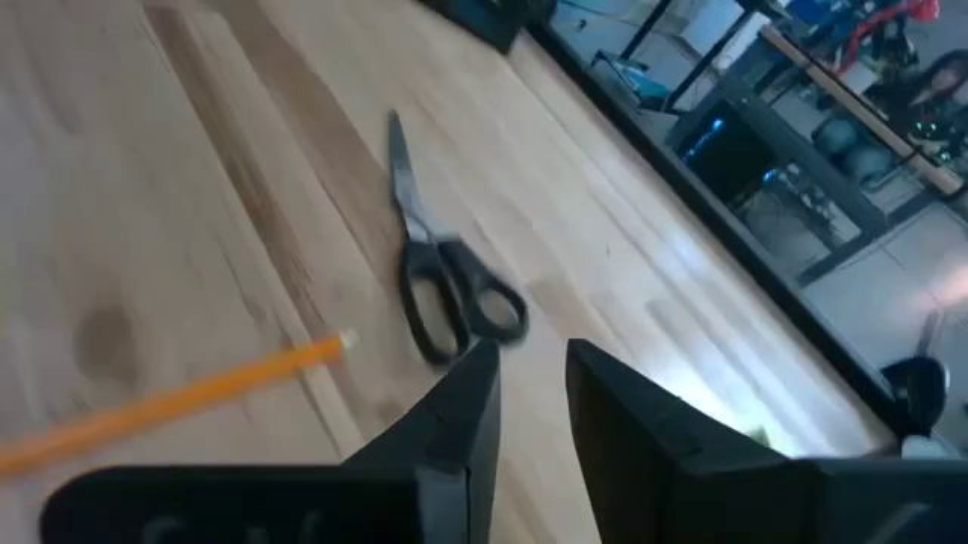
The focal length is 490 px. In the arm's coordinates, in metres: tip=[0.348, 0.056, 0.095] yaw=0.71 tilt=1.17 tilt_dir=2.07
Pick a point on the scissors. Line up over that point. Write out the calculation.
Scissors: pixel (442, 263)
Where the gripper would land: (389, 508)
Gap right in the picture ≈ 0.007 m
Gap up in the picture ≈ 0.127 m
Picture right, in the arm's axes = (cos(yaw), sin(yaw)) = (cos(0.71), sin(0.71)) = (0.758, 0.652)
Picture up, in the arm's axes = (-sin(yaw), cos(yaw)) = (-0.652, 0.758)
Move = gap right · picture right + gap up · picture up = 0.007 · (0.758, 0.652) + 0.127 · (-0.652, 0.758) = (-0.077, 0.101) m
Target = tip + move = (0.348, 0.056) + (-0.077, 0.101) = (0.271, 0.157) m
Distance to move = √((-0.077)² + 0.101²) = 0.127 m
Already lined up (within 0.02 m)? 0.127 ≥ 0.02, so no
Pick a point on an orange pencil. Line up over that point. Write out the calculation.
Orange pencil: pixel (102, 428)
Where the gripper would land: (389, 508)
Gap right in the picture ≈ -0.098 m
Gap up in the picture ≈ 0.007 m
Picture right, in the arm's axes = (cos(yaw), sin(yaw)) = (cos(0.71), sin(0.71)) = (0.758, 0.652)
Picture up, in the arm's axes = (-sin(yaw), cos(yaw)) = (-0.652, 0.758)
Move = gap right · picture right + gap up · picture up = -0.098 · (0.758, 0.652) + 0.007 · (-0.652, 0.758) = (-0.079, -0.059) m
Target = tip + move = (0.348, 0.056) + (-0.079, -0.059) = (0.269, -0.003) m
Distance to move = √((-0.079)² + (-0.059)²) = 0.099 m
Already lined up (within 0.02 m)? 0.099 ≥ 0.02, so no
